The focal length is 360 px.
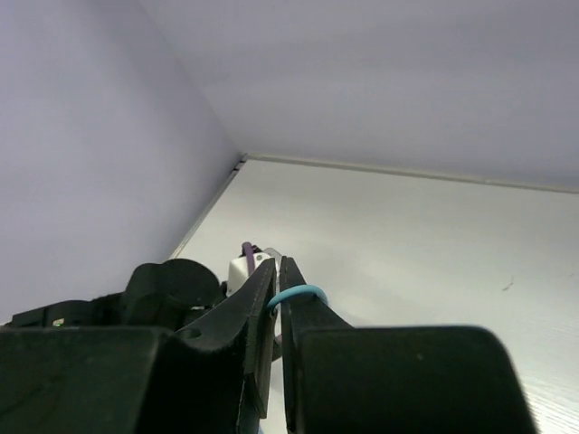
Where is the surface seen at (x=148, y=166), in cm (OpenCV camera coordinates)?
(-32.1, -11.9, 80.3)

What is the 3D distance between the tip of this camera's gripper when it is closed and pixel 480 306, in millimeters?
456

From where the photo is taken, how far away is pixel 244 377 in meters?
0.065

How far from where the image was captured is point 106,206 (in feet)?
2.452

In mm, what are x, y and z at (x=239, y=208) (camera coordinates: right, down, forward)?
(-122, -26, 840)

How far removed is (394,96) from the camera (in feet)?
1.962

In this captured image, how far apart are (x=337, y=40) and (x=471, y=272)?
41.7 centimetres

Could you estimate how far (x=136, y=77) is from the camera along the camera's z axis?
2.433 ft

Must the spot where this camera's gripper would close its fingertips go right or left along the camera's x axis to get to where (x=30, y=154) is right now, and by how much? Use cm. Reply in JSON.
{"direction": "left", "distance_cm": 45.6}

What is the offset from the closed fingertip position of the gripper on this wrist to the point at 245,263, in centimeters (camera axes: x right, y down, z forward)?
(-4.1, 2.5, 21.2)

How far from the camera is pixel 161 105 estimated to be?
0.797 meters

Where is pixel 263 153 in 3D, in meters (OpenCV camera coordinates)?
(-0.073, -0.175, 0.945)

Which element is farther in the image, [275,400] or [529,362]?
[275,400]

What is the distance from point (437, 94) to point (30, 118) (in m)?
0.686

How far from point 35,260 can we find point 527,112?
866mm

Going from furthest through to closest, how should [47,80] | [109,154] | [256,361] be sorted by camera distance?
[109,154]
[47,80]
[256,361]

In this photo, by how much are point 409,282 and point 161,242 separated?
1.937ft

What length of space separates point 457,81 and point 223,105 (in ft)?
1.772

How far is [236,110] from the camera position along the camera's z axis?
0.854 m

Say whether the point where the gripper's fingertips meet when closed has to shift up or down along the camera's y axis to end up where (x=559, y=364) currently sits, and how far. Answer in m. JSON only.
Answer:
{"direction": "down", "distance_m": 0.155}

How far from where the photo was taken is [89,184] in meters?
0.713

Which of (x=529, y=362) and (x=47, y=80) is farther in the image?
(x=47, y=80)

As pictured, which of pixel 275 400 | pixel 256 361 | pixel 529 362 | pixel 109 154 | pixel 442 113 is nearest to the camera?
pixel 256 361

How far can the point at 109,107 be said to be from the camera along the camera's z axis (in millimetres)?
712

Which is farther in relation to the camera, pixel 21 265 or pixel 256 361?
pixel 21 265

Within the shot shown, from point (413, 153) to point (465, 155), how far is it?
0.092 metres

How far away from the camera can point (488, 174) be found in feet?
2.065
